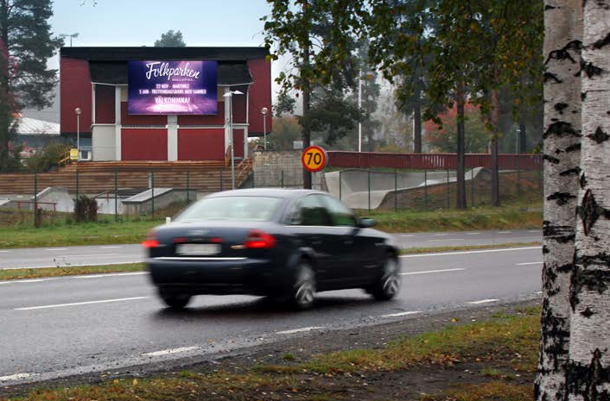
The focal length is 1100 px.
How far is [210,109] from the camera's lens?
7670 cm

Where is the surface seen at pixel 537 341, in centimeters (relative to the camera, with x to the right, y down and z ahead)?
(231, 141, 1098)

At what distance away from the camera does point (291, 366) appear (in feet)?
29.7

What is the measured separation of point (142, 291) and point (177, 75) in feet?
200

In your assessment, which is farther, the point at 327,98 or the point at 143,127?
the point at 143,127

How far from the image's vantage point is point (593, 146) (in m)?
4.35

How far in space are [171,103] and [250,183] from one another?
13.6 metres

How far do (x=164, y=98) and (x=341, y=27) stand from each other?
68.6 meters

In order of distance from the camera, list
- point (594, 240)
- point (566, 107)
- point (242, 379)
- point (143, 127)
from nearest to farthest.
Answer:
point (594, 240), point (566, 107), point (242, 379), point (143, 127)

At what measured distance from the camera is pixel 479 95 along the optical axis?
9.71 meters

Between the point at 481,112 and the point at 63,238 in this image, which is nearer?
the point at 481,112

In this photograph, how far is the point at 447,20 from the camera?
8.88 metres

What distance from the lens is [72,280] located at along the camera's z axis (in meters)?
18.5

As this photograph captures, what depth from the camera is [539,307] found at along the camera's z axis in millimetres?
14393

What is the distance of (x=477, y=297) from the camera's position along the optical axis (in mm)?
16385

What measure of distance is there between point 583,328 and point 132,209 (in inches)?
2083

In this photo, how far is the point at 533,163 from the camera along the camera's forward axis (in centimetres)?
7871

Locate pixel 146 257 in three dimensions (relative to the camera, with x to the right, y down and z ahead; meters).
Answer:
(-2.02, 0.73, 13.98)

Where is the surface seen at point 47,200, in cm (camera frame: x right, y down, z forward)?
(-1516, 0, 6447)

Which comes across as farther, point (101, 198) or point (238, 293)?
point (101, 198)

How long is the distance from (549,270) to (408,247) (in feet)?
74.3

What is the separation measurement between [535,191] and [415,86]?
57774 millimetres

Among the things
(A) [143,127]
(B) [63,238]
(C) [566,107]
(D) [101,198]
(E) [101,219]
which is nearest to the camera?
(C) [566,107]
